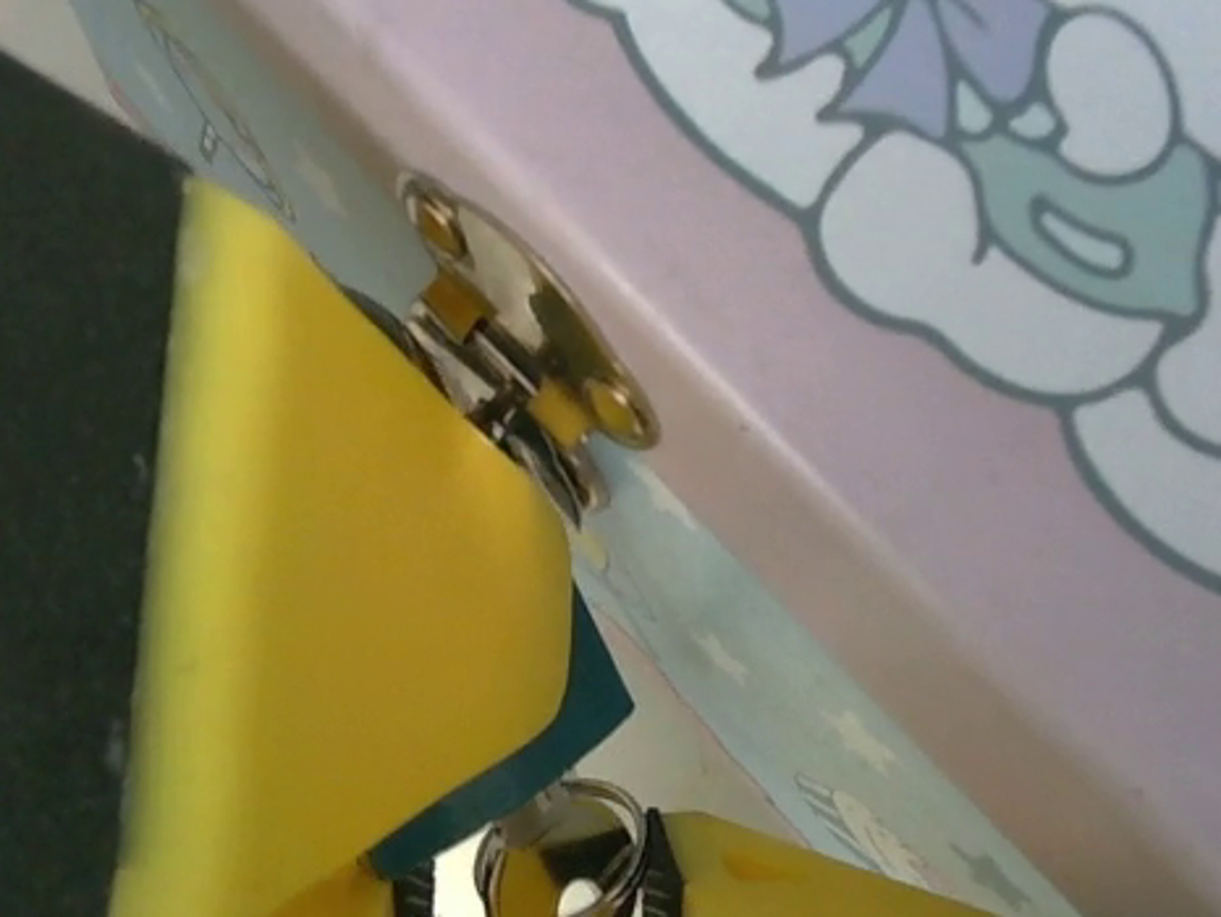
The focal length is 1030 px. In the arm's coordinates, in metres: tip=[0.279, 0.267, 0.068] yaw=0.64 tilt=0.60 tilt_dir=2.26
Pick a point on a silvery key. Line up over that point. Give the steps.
Silvery key: at (556, 881)
Spot straight below the gripper: (539, 858)
Offset right in the image ≈ 0.002 m
Offset up in the image ≈ -0.003 m
Image right, in the arm's axes = (cos(yaw), sin(yaw)) = (cos(0.64), sin(0.64)) = (0.802, 0.597)
Image up, in the arm's axes = (-sin(yaw), cos(yaw)) = (-0.597, 0.802)
Move = offset right × image right + offset up × image up = 0.002 × (0.802, 0.597) + (-0.003) × (-0.597, 0.802) = (0.003, -0.001) m
Goal = tip + move = (0.279, 0.267) + (0.003, -0.001) = (0.282, 0.266) m
Length of the move = √(0.003² + (-0.001)²) = 0.003 m
Lined up before the move (within 0.02 m)? 0.003 < 0.02, so yes
